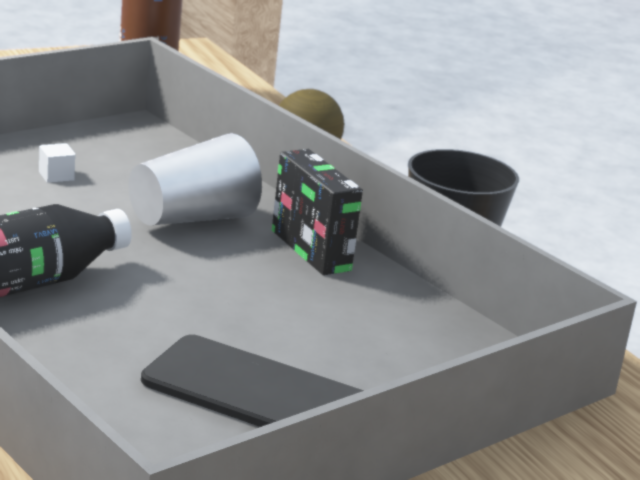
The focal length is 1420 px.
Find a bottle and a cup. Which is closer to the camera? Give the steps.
Bottle: pixel (55, 244), depth ≈ 102.0 cm
Cup: pixel (198, 183), depth ≈ 112.9 cm
Compare the depths: 102.0 < 112.9
Closer: bottle
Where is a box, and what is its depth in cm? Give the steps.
Location: (316, 211)
Opposite edges: (311, 265), (322, 159)
Size in the image = √((322 - 311)² + (265 - 159)²) = 107 px
Actual size ≈ 8.5 cm
Distance from the camera = focal length × actual size / size in the image = 1420 × 8.5 / 107 = 112.8 cm
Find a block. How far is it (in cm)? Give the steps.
Location: (57, 163)
Opposite edges: (57, 145), (57, 181)
Size in the image = 181 - 145 = 36 px
Actual size ≈ 3.1 cm
Distance from the camera = focal length × actual size / size in the image = 1420 × 3.1 / 36 = 122.3 cm
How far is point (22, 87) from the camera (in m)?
1.296
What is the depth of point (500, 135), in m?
3.217
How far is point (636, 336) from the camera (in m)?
2.414
